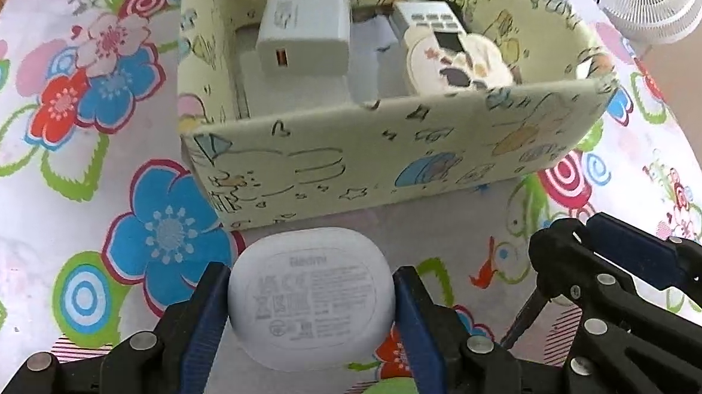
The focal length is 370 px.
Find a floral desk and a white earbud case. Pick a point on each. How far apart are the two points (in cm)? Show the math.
Floral desk: pixel (64, 141), depth ≈ 21.7 cm
White earbud case: pixel (310, 296), depth ≈ 10.2 cm
Difference across the image ≈ 18.2 cm
Depth difference = 21.7 - 10.2 = 11.5 cm
Total distance = √(difference across the image² + depth difference²) = √(18.2² + 11.5²) = 21.5 cm
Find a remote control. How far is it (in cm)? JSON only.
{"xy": [430, 18], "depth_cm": 23.2}
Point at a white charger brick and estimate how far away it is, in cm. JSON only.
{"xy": [304, 31], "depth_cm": 16.7}
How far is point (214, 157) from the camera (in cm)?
11.7
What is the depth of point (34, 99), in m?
0.233
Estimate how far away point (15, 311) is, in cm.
16.7
